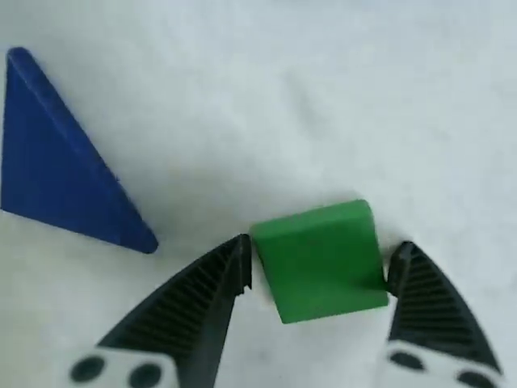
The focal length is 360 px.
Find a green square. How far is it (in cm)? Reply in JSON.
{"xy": [320, 255], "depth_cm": 11.1}
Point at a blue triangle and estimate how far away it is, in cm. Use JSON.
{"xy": [58, 183], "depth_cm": 10.4}
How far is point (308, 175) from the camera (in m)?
0.11
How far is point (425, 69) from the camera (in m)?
0.09
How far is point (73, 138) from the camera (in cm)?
10.0
